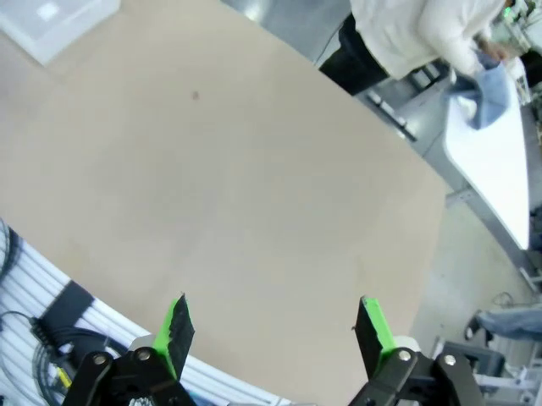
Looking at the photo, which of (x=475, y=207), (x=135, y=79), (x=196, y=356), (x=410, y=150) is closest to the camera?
(x=196, y=356)

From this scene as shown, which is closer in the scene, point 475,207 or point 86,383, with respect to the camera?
point 86,383

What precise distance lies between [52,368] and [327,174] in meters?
0.628

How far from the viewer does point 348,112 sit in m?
0.623

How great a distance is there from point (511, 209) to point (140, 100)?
3.893 feet

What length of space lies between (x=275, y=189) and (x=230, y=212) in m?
0.089

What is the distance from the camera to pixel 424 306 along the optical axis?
6.044 feet

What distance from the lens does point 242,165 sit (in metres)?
0.500

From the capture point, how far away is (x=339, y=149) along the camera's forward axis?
1.930ft

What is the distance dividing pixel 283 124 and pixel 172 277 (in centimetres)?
33.0

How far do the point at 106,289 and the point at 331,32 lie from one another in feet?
7.410

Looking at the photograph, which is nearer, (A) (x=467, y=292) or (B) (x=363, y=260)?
(B) (x=363, y=260)

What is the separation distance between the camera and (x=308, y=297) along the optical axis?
0.495 m

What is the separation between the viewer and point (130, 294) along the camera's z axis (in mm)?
392

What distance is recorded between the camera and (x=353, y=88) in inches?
39.83

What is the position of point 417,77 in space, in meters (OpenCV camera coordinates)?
(1.301, -1.246, 2.376)

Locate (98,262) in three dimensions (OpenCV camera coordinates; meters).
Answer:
(-0.247, 0.067, 0.383)

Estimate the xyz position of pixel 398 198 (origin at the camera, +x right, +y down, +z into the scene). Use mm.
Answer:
(270, -36, 625)

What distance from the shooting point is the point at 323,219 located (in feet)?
1.764

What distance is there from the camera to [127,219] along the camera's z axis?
1.351 feet

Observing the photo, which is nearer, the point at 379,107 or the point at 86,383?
the point at 86,383

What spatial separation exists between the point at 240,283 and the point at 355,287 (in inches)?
8.42

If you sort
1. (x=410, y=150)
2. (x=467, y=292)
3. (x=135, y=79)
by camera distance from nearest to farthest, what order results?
1. (x=135, y=79)
2. (x=410, y=150)
3. (x=467, y=292)
